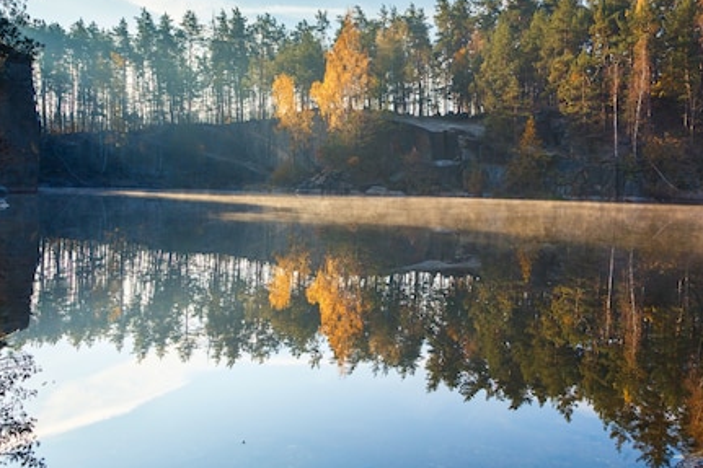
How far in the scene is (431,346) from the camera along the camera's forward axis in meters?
7.11

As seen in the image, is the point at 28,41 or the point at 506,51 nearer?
the point at 28,41

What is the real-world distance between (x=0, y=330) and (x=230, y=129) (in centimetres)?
7335

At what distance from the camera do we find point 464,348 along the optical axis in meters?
7.02

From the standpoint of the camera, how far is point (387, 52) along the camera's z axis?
67795 millimetres

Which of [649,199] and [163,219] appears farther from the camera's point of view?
[649,199]

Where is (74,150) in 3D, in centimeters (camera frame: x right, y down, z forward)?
(-3537, -1076, 7437)

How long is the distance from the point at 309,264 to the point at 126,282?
12.9ft

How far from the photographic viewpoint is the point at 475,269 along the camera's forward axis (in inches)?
496

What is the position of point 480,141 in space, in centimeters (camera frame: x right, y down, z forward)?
(1328, -959, 5772)

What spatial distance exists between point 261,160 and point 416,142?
896 inches

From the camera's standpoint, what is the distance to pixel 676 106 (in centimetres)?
5232

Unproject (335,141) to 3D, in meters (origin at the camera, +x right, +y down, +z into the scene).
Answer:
(-1.66, -9.82, 59.68)

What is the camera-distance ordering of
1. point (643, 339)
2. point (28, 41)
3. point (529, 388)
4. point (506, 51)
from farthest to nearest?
1. point (506, 51)
2. point (28, 41)
3. point (643, 339)
4. point (529, 388)

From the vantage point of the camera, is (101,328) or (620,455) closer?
(620,455)

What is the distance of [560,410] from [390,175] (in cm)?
5515

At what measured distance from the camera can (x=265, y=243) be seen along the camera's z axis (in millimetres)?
16657

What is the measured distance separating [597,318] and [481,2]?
246 ft

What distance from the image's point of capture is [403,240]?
17.8m

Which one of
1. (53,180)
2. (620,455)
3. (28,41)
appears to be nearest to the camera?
(620,455)

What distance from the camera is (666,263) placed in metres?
13.3

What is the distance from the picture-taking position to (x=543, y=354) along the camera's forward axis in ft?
22.0

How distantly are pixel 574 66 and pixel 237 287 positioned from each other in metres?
50.4
